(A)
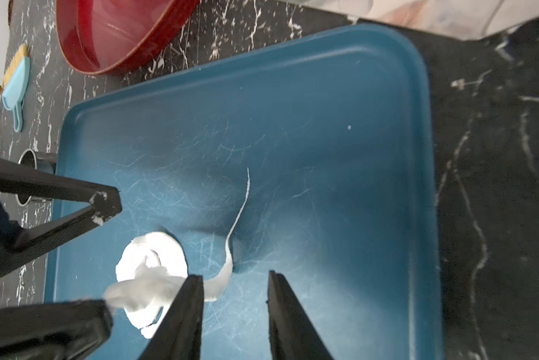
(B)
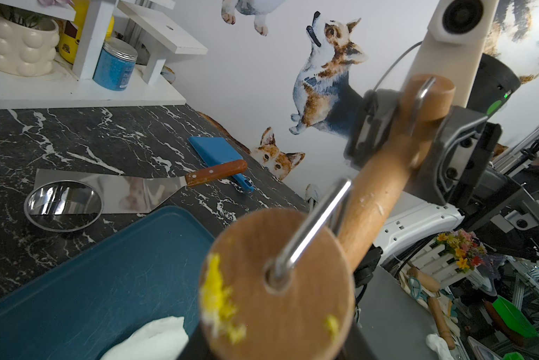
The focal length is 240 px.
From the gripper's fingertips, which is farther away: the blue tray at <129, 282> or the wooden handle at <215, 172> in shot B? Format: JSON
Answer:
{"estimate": "wooden handle"}
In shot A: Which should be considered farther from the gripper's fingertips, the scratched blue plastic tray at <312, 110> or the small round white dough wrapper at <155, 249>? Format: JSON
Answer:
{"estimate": "small round white dough wrapper"}
